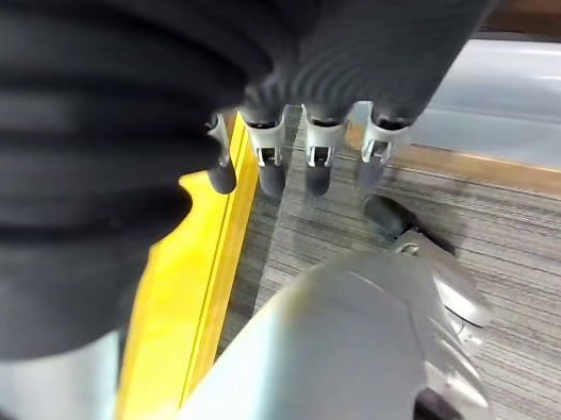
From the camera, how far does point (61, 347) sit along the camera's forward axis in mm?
76

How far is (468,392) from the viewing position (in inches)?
8.23

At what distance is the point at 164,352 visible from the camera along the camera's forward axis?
656 mm

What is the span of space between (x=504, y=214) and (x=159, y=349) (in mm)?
658

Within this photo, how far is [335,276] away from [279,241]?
0.581 m

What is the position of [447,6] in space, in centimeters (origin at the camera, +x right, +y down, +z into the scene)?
(3.2, -3.9, 6.5)

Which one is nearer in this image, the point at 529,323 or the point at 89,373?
the point at 89,373

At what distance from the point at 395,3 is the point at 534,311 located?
59.5 centimetres

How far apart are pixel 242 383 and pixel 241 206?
0.503 m

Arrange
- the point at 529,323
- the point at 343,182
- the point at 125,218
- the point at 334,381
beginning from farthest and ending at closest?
the point at 343,182 > the point at 529,323 > the point at 334,381 > the point at 125,218

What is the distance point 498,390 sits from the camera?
0.528m

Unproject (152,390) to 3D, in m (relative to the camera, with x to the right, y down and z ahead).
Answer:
(-0.259, 0.367, 0.682)

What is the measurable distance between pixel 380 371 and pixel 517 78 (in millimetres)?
126

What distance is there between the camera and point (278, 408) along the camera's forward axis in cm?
8.8

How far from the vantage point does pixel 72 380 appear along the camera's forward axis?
0.088 m

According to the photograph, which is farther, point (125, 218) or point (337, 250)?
point (337, 250)

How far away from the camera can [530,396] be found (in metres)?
0.505

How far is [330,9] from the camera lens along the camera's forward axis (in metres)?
0.064

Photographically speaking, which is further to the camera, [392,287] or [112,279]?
[392,287]

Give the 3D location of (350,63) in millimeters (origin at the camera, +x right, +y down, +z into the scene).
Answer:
(17, -36, 82)

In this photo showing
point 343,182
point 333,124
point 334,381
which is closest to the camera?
point 334,381

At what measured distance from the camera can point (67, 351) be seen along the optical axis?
8.0 centimetres

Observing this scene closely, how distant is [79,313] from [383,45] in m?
0.086
